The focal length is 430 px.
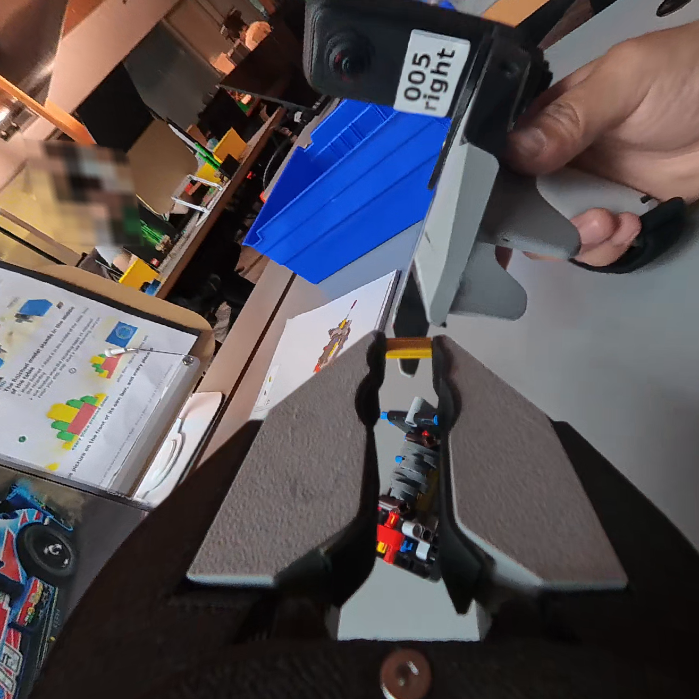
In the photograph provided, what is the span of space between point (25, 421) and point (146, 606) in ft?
1.81

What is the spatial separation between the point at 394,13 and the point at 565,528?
0.23 metres

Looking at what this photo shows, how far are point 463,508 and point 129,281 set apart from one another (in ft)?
7.33

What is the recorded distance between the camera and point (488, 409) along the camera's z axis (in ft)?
0.31

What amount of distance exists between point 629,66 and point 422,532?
231 mm

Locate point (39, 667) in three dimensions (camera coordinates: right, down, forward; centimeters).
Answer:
(-24.8, 26.3, 37.3)

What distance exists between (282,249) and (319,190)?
114 millimetres

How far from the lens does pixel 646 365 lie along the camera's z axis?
18.9 cm

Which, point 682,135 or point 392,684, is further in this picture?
point 682,135

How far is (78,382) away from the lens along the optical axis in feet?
1.79

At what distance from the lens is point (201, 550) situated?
7.0 centimetres

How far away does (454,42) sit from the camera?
0.21 m

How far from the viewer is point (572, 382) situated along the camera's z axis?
21.6 cm

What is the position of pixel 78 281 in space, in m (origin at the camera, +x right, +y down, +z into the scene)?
(-0.332, -0.079, 0.606)

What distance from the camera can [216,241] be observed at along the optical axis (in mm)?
2192

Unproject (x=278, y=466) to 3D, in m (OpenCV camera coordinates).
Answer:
(-0.013, 0.024, 0.085)

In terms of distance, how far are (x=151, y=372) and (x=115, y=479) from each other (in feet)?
0.44

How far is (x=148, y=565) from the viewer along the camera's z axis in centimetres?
6.9

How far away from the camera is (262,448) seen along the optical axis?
0.09 m
